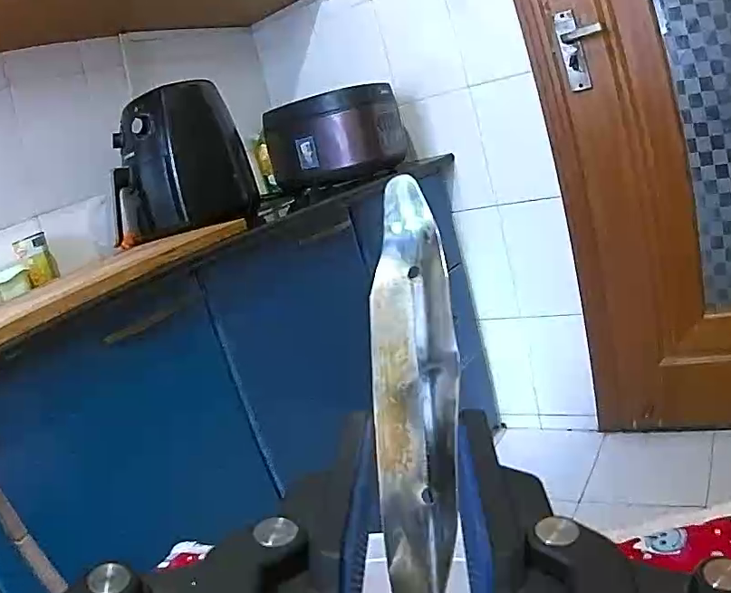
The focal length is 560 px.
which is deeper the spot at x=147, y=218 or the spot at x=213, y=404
The spot at x=147, y=218 is deeper.
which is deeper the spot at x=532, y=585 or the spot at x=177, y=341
The spot at x=177, y=341 is deeper.
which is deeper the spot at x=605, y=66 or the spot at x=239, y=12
The spot at x=239, y=12 is deeper.
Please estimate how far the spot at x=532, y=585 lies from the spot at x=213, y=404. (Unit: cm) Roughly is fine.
Somewhere around 75 cm.
